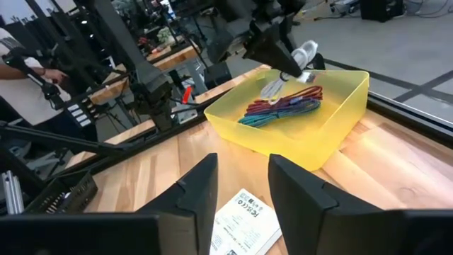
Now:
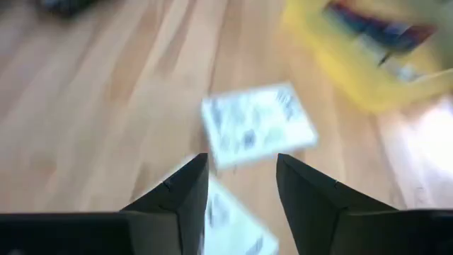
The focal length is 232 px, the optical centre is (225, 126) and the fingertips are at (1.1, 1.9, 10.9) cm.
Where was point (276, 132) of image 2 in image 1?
[250, 235]
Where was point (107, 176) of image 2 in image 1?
out of view
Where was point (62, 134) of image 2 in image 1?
out of view
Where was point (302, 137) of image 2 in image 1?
[273, 225]
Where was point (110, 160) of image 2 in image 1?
out of view
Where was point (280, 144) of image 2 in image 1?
[258, 245]
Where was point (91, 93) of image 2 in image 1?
out of view
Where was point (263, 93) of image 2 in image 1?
[228, 207]
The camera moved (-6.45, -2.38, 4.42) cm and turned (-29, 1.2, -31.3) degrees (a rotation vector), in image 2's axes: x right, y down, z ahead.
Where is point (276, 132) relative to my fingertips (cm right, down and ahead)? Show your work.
Match in image 1: (250, 235)
Lens distortion: small
With the camera's turn undone = (250, 235) rotated by (29, -1.2, 31.3) degrees = (219, 112)
Disparity in x = 219 - 276 = -57 px
Pixels from centre = 219 - 225 = -6 px
Depth = (focal length * move right - pixels from centre * move ahead) / disparity = (232 * (-6.45) - (-6) * 4.42) / (-57) = (-1496.4 - (-26.52)) / (-57) = -1469.88 / (-57) = 25.8 cm
Right of the camera = (x - centre x) * depth / focal length = (276 - 225) * 25.8 / 232 = 5.7 cm
Down from the camera = (y - centre y) * depth / focal length = (132 - 126) * 25.8 / 232 = 0.7 cm
From the fingertips = (right, down, depth) - fingertips = (5.7, 0.7, 25.8) - (1.1, 1.9, 10.9) = (4.6, -1.2, 14.9) cm
Would the fingertips close on that exact spot? no
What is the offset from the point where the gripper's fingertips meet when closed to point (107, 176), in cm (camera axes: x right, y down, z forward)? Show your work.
Match in image 1: out of view, so can't triangulate
Depth: about 23.7 cm
Right of the camera: about -12.2 cm
Down from the camera: about 5.2 cm
From the fingertips = (right, down, depth) - fingertips = (-12.2, 5.2, 23.7) - (1.1, 1.9, 10.9) = (-13.3, 3.3, 12.8) cm
Would the fingertips close on that exact spot? no
